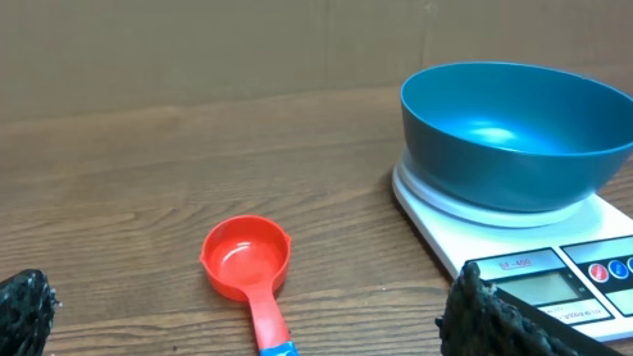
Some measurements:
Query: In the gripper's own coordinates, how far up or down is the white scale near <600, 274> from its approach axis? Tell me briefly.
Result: Go 0.127 m down.
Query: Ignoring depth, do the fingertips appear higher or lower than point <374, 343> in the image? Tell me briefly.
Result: In the image, the fingertips appear higher than point <374, 343>.
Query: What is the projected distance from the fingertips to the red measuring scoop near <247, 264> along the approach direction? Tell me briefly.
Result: About 0.171 m.
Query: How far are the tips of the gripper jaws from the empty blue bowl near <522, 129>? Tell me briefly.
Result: It measures 0.386 m.
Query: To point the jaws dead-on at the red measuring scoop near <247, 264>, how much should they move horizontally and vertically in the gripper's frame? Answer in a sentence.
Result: It's 0.005 m left and 0.145 m down in the gripper's frame.
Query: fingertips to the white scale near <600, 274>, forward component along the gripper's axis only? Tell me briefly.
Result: 0.141 m from the fingertips.
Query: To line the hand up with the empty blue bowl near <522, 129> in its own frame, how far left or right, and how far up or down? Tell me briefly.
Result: It's 0.249 m right and 0.083 m down.
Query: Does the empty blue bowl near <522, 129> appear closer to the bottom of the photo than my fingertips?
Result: No.
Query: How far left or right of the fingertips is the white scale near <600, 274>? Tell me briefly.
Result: My estimate is 0.232 m right.
